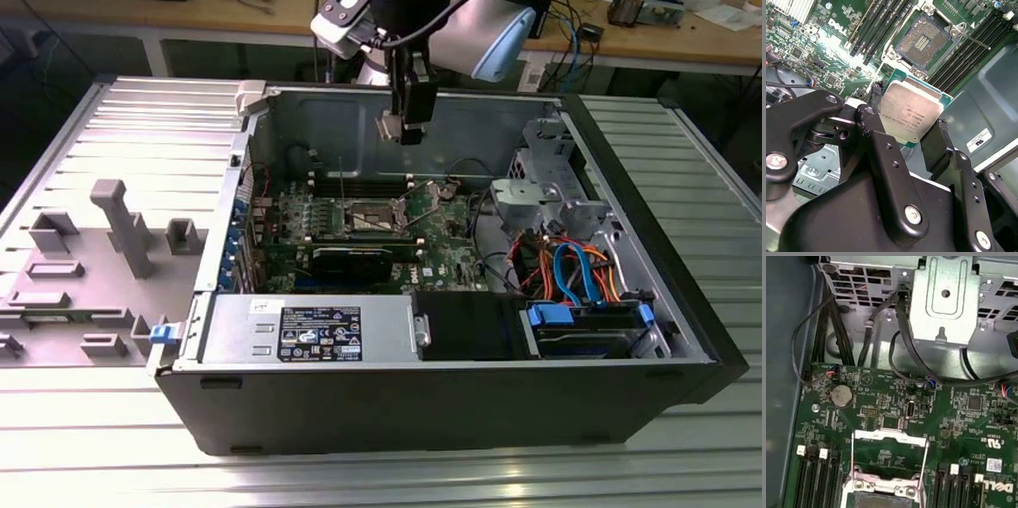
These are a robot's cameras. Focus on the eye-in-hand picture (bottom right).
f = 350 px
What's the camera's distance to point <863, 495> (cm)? around 30.8 cm
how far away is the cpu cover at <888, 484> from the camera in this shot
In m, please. around 0.304 m
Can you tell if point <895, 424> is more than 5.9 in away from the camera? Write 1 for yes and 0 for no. 1
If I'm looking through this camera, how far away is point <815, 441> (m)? around 0.320 m
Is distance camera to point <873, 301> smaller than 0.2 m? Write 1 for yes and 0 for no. 0
